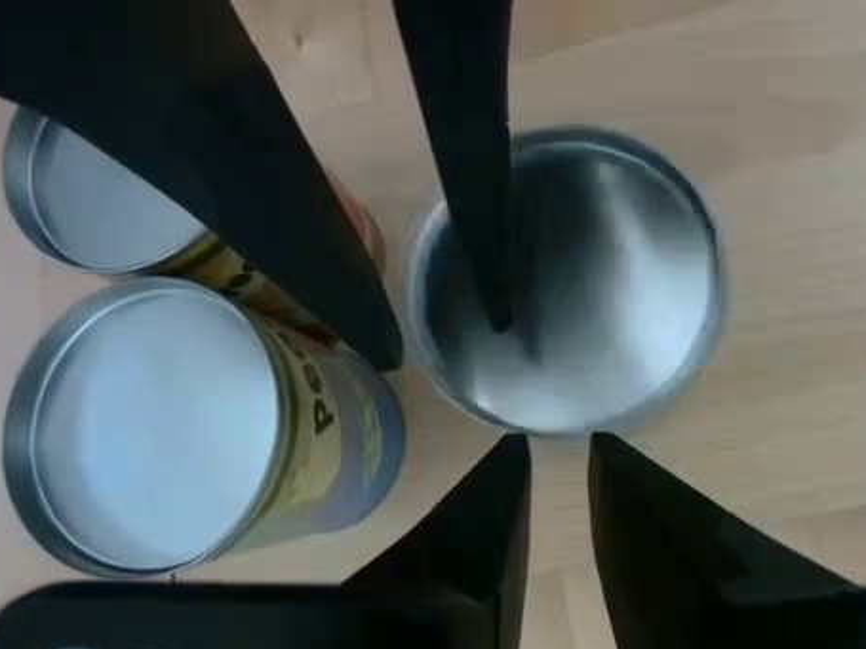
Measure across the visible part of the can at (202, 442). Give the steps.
Actual size ≈ 6.6 cm
Edges: (160, 277), (230, 550)
Size in pixels = √((230 − 160)² + (550 − 277)²) = 282 px
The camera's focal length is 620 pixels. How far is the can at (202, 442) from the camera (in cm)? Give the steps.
Depth = focal length × actual size / size in pixels = 620 × 6.6 / 282 = 14.5 cm
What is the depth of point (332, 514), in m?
0.186
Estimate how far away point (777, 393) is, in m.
0.215
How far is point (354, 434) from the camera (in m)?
0.181
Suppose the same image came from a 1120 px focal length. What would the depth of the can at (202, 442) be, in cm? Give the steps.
Depth = focal length × actual size / size in pixels = 1120 × 6.6 / 282 = 26.2 cm
